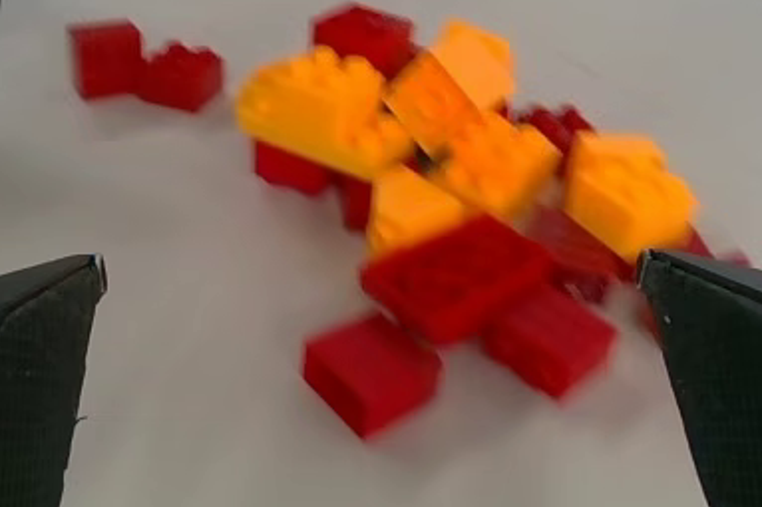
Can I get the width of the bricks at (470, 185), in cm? ~3.9 centimeters
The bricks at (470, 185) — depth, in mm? ~295 millimeters
